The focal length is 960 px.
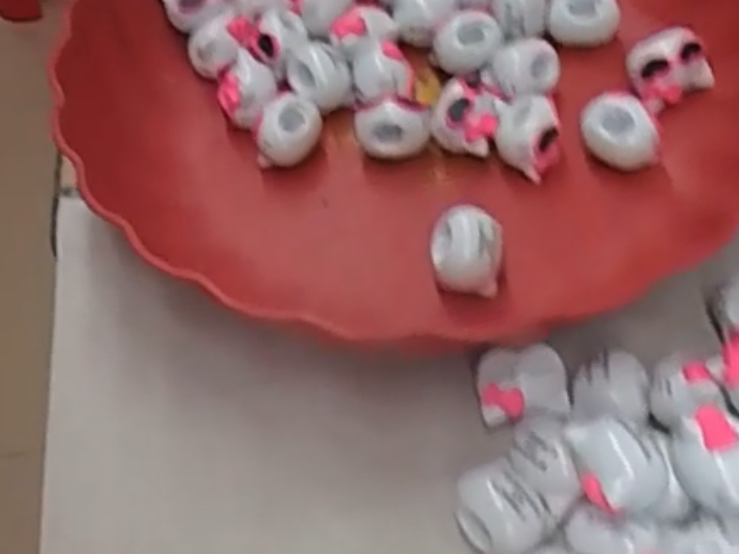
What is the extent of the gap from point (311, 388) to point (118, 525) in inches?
2.81

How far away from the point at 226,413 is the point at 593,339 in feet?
0.382

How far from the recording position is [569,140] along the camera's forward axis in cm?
33.3

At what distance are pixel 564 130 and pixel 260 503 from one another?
0.162 meters

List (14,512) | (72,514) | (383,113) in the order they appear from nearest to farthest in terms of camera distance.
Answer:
(72,514) → (383,113) → (14,512)

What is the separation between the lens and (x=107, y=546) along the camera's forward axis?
27.7 centimetres

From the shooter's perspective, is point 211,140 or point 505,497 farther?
point 211,140

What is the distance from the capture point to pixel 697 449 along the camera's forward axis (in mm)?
243

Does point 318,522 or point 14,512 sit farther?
point 14,512

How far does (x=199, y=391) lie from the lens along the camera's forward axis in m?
0.304

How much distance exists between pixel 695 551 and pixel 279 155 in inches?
7.44

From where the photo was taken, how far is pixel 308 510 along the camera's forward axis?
281 millimetres

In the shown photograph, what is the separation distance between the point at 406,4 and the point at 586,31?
68 mm

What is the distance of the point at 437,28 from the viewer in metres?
0.361

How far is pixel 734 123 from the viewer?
0.321 m

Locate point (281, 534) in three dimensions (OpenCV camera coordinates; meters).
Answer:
(-0.026, 0.075, 0.278)

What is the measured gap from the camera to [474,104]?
0.329m

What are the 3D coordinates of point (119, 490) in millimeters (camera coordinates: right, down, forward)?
(-76, 65, 287)

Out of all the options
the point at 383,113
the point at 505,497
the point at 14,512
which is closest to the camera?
the point at 505,497

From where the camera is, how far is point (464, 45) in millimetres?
354

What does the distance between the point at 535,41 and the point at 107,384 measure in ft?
0.625

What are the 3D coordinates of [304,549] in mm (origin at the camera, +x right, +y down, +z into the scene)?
(-18, 78, 274)
